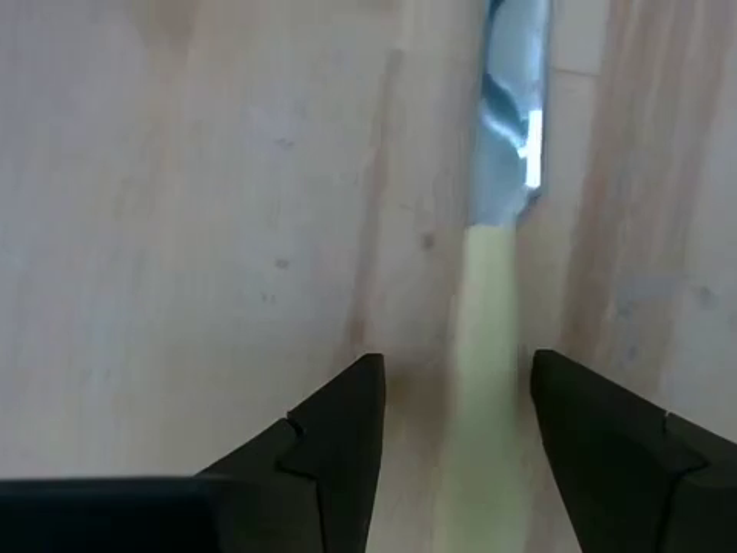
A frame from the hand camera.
The blade at (512,106) lies at roughly 0.10 meters from the camera.
The cream handle at (490,383) lies at roughly 0.10 meters from the camera.
The spot at pixel (333,344) lies at roughly 0.11 meters from the camera.
The spot at pixel (123,315) lies at roughly 0.12 meters from the camera.
The spot at pixel (0,380) lies at roughly 0.12 meters from the camera.
The spot at pixel (682,423) lies at roughly 0.07 meters from the camera.
As far as I can tell, the spot at pixel (733,412) is 0.10 meters from the camera.
From where the picture was taken, the spot at pixel (610,99) is about 0.10 meters away.
